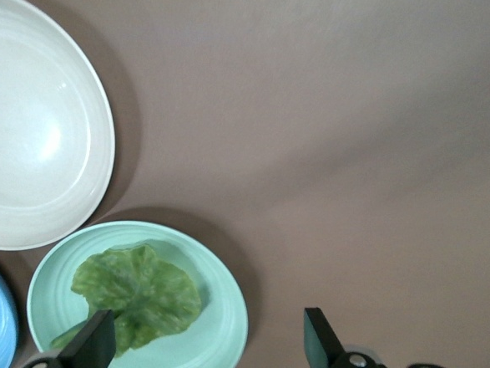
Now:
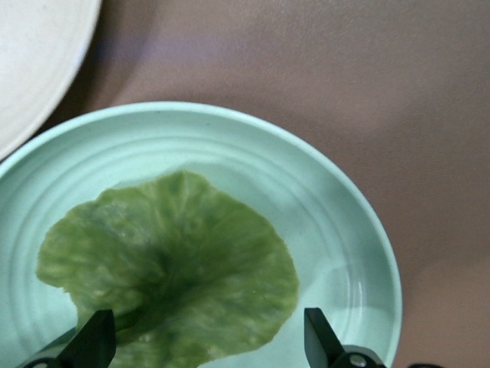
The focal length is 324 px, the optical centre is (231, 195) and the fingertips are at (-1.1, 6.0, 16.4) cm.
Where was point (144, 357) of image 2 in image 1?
[122, 335]
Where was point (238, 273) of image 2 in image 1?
[168, 294]
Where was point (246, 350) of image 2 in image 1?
[174, 333]
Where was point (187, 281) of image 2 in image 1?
[145, 296]
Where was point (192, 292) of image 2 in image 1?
[148, 302]
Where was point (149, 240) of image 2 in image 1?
[127, 275]
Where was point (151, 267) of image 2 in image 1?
[128, 288]
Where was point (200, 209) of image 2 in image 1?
[151, 265]
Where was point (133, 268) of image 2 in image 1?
[118, 288]
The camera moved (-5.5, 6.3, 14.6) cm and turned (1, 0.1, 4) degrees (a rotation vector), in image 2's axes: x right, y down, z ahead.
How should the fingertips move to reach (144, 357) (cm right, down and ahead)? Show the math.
Same point in image 1: (122, 335)
Lens distortion: small, but the point shifts too little to triangulate reliably
Depth by eye: about 14.8 cm
Right of the camera = (x - centre x) * depth / focal length = (144 - 231) * 14.8 / 324 = -4.0 cm
Down from the camera = (y - centre y) * depth / focal length = (357 - 195) * 14.8 / 324 = 7.4 cm
From the fingertips = (right, down, depth) - fingertips = (-4.0, 7.4, 14.8) - (-1.1, 6.0, 16.4) = (-2.9, 1.4, -1.6) cm
Between the fingers? maybe
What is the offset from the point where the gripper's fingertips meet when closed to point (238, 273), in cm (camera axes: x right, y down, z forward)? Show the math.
Same point in image 1: (168, 294)
Lens distortion: small
Without the rotation = (168, 294) rotated by (-1, -0.1, -4) degrees = (174, 304)
Parallax in x = 174 - 238 = -64 px
Pixels from centre = 174 - 231 = -57 px
Depth = (focal length * move right - pixels from centre * move ahead) / parallax = (324 * (-5.5) - (-57) * 14.6) / (-64) = (-1782 - (-832.2)) / (-64) = -949.8 / (-64) = 14.8 cm
Right of the camera = (x - centre x) * depth / focal length = (238 - 231) * 14.8 / 324 = 0.3 cm
Down from the camera = (y - centre y) * depth / focal length = (273 - 195) * 14.8 / 324 = 3.6 cm
From the fingertips = (right, down, depth) - fingertips = (0.3, 3.6, 14.8) - (-1.1, 6.0, 16.4) = (1.4, -2.4, -1.6) cm
Between the fingers? no
